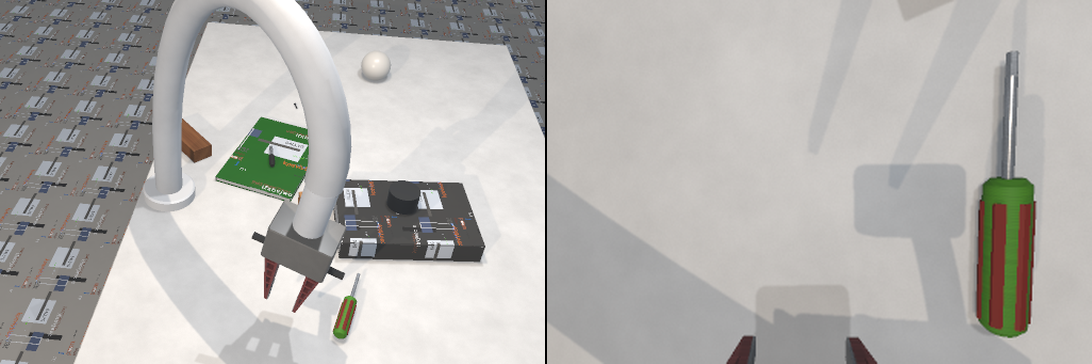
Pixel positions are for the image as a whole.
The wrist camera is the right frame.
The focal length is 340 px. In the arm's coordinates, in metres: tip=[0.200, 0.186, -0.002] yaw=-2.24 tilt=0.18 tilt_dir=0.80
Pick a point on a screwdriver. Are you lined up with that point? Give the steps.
Screwdriver: pixel (1006, 232)
Spot straight below the gripper: (811, 304)
Error right in the image ~ 0.083 m
Error up in the image ~ 0.050 m
Image right, in the arm's axes = (cos(yaw), sin(yaw)) = (cos(-2.24), sin(-2.24)) = (-0.620, -0.784)
Image up, in the arm's axes = (-sin(yaw), cos(yaw)) = (0.784, -0.620)
Move = error right * image right + error up * image up = 0.083 * (-0.620, -0.784) + 0.050 * (0.784, -0.620) = (-0.012, -0.096) m
Goal = tip + move = (0.200, 0.186) + (-0.012, -0.096) = (0.188, 0.090) m
Distance to move = sqrt((-0.012)**2 + (-0.096)**2) = 0.097 m
Lined up (within 0.02 m)? 0.097 >= 0.02, so no
